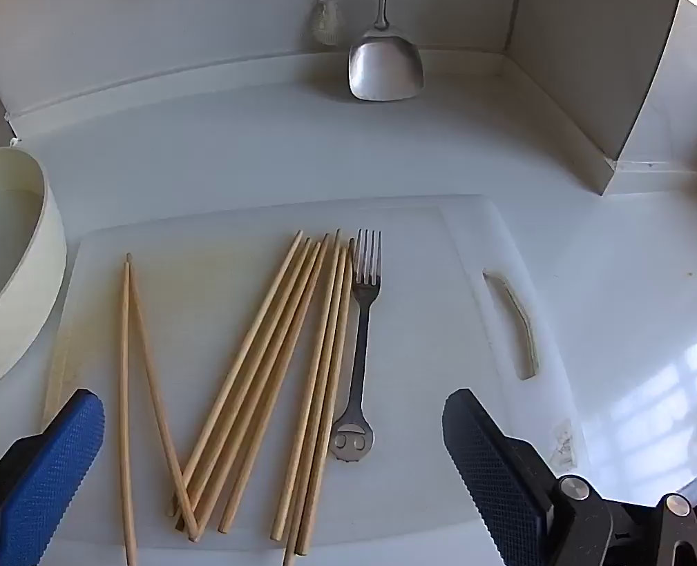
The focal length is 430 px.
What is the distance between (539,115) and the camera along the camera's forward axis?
19.97 inches

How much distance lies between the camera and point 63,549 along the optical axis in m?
0.19

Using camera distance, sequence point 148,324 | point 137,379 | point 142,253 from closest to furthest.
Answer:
point 137,379 < point 148,324 < point 142,253

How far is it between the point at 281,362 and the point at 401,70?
0.37m

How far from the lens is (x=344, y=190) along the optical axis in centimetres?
39.5

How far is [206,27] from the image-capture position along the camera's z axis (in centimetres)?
43.6

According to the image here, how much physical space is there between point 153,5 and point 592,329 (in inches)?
22.76

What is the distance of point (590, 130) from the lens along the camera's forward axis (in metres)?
0.43

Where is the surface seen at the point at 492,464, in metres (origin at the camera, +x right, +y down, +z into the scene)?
(0.033, 0.040, 0.085)

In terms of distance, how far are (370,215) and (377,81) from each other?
0.21 metres

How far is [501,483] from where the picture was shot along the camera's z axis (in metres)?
0.08

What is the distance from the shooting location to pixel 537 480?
0.240ft

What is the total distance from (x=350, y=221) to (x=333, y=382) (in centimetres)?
14.7

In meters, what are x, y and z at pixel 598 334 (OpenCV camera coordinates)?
(0.220, 0.043, 0.322)

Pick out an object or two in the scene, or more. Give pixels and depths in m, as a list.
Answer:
- round white tub (30, 293): 0.255 m
- white cutting board (438, 314): 0.313 m
- steel spatula (386, 59): 0.446 m
- metal fork (362, 342): 0.291 m

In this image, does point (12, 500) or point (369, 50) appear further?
point (369, 50)

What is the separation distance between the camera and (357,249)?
34.1 cm

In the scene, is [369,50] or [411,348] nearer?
[411,348]
